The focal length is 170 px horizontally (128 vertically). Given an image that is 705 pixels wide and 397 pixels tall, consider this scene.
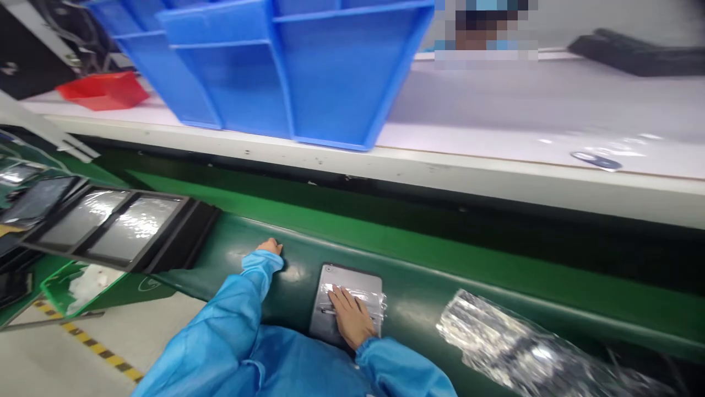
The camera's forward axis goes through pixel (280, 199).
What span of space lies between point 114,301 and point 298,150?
1.434 metres

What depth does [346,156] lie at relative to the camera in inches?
8.94

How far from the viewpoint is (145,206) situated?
93.0 cm

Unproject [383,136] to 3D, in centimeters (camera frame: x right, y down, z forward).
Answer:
(20.8, -16.9, 35.2)

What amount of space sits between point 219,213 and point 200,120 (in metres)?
0.482

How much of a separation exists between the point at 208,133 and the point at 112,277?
42.19 inches

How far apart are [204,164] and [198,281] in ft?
2.489

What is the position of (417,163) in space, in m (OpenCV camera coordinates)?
(0.162, -0.055, 0.206)

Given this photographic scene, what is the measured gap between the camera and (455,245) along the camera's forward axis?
58.1 centimetres

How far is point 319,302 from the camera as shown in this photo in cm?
45.4

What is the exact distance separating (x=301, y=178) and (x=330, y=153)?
1.854ft

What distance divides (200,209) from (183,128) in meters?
0.378

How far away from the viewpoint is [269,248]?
54.0cm

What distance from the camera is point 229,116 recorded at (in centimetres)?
26.2

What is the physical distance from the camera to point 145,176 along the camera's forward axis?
1.143 m

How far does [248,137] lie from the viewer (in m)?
0.276

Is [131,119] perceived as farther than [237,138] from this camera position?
Yes

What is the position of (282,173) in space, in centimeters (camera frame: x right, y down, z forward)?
(0.7, -15.8, 82.4)

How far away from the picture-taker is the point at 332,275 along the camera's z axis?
49.9 centimetres
